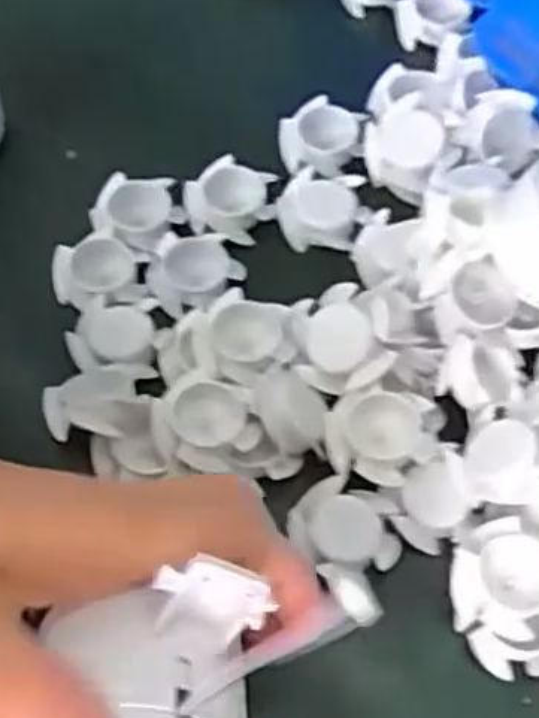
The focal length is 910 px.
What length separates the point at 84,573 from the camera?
222 mm

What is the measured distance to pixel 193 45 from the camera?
0.519m

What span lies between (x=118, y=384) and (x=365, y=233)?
132mm

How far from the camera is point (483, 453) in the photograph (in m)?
0.345

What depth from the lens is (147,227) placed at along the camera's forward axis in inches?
15.94

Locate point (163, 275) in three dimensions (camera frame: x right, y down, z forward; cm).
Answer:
(-4.5, -3.4, 39.3)

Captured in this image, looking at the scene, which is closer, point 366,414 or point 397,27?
point 366,414

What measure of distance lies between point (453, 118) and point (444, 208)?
66 mm

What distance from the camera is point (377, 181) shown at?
1.405ft

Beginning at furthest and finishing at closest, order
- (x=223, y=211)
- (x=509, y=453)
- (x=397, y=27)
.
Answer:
(x=397, y=27)
(x=223, y=211)
(x=509, y=453)

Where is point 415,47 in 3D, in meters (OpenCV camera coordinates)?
(0.070, -0.150, 0.477)

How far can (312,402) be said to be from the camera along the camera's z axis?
0.357 meters

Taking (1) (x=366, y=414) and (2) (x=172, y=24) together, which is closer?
(1) (x=366, y=414)

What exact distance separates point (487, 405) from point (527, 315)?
4.1 centimetres

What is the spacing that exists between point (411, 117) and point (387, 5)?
0.302 feet

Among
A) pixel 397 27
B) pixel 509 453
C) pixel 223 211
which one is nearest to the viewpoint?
pixel 509 453

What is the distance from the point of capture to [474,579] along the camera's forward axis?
316mm

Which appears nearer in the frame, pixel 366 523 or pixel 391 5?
pixel 366 523

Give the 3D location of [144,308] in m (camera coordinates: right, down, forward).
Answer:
(-0.052, -0.020, 0.381)

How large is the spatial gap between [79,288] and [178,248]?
0.046m

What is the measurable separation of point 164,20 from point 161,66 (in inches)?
0.94

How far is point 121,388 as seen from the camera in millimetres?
352

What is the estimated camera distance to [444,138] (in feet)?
1.371
